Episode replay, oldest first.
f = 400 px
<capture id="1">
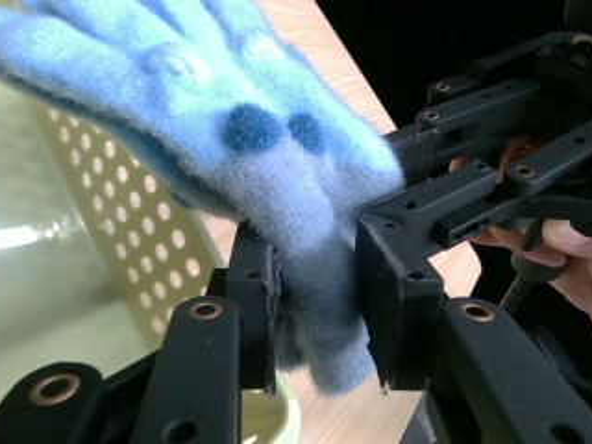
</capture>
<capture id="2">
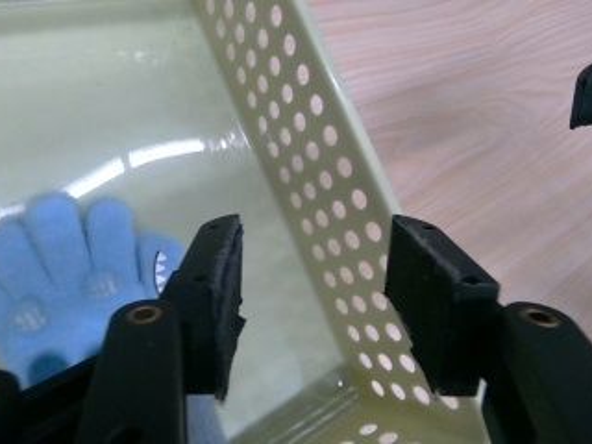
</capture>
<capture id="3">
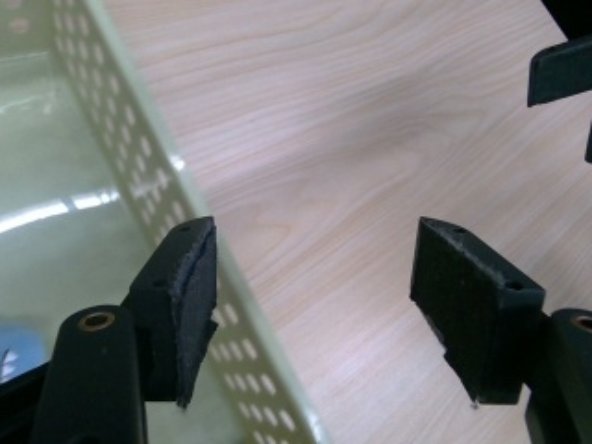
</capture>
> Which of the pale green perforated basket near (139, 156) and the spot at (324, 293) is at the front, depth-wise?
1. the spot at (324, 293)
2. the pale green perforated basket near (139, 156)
2
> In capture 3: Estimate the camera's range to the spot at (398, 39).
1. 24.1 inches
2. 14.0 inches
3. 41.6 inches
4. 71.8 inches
2
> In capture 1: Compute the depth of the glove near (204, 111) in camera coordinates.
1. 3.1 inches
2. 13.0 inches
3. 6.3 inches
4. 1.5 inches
1
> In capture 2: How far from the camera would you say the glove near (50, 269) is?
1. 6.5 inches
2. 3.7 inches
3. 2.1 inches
1
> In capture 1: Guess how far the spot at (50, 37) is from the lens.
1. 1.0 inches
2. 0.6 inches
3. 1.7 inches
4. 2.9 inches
4
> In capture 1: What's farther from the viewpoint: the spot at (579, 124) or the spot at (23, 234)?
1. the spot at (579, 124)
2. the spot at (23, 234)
2
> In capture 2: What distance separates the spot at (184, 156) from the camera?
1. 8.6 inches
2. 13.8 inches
1
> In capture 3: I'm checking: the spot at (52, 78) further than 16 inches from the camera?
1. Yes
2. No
2
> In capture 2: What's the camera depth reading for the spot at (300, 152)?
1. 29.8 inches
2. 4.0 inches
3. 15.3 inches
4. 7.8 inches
4
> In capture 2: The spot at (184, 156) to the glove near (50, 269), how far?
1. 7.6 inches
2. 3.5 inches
2
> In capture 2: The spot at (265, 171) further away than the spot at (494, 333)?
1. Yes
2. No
1
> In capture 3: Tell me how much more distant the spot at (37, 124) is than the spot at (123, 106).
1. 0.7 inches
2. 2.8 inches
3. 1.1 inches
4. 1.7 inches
4
